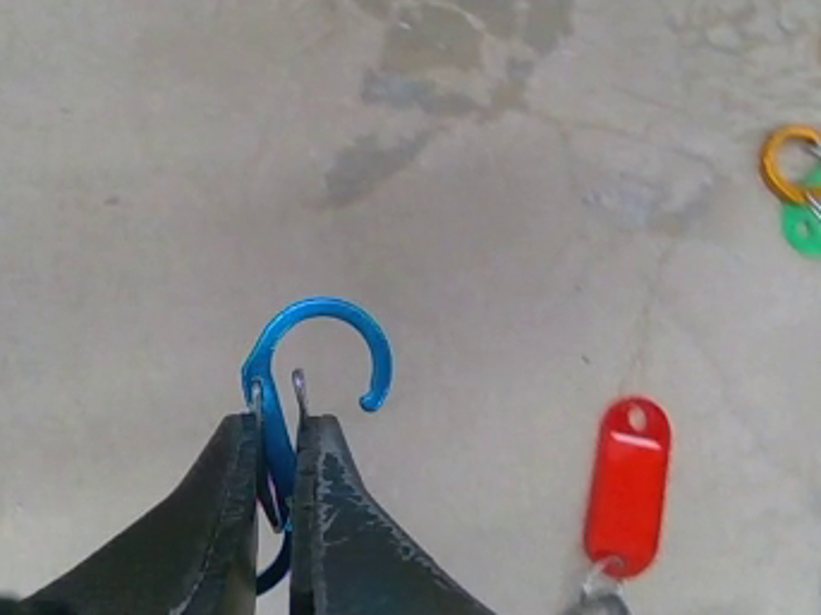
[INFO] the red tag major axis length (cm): 4.9
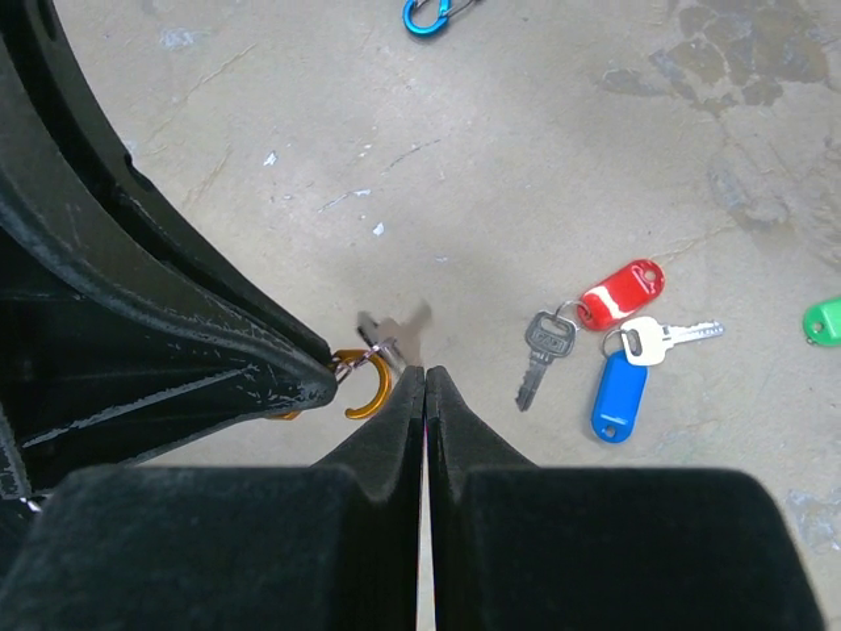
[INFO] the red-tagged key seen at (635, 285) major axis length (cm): 4.9
